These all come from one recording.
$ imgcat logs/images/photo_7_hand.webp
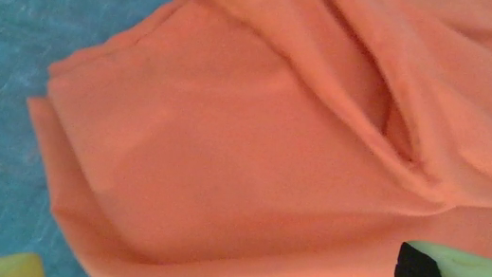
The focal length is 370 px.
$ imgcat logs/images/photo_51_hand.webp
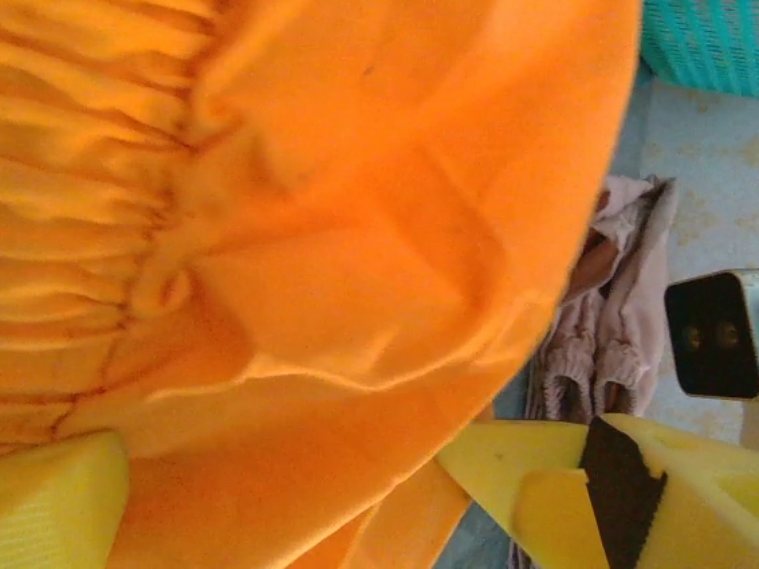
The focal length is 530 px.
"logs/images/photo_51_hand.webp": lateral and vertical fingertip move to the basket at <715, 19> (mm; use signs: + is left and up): (-207, 59)
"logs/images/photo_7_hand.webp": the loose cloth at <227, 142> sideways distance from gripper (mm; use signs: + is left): -6
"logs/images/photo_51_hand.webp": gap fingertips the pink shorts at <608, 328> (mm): 299
